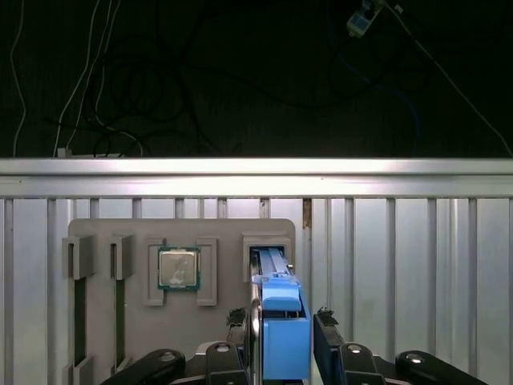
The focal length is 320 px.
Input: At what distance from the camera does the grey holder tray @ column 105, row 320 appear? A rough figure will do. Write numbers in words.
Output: Eleven inches.
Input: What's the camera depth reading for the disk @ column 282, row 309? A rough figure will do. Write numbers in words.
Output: Five inches.
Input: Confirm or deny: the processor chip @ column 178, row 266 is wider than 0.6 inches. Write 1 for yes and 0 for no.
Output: 1
